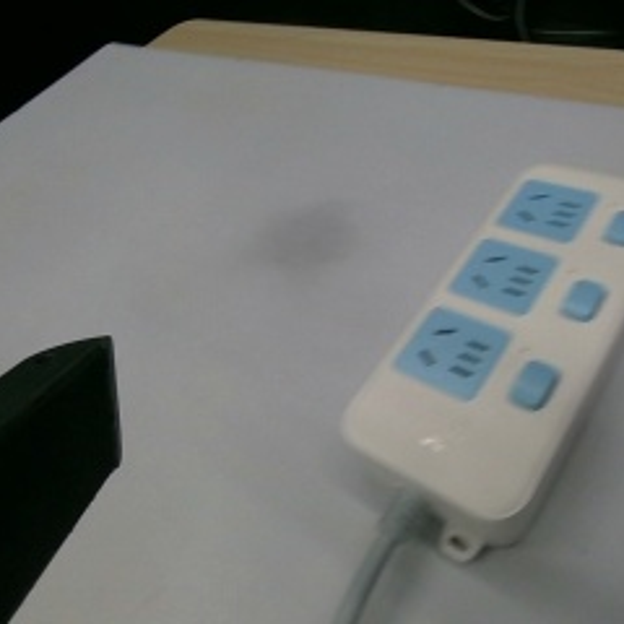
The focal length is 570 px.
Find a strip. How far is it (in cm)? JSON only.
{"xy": [516, 328], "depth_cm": 21.1}
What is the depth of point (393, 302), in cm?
27.2
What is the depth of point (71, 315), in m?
0.330
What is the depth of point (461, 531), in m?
0.189
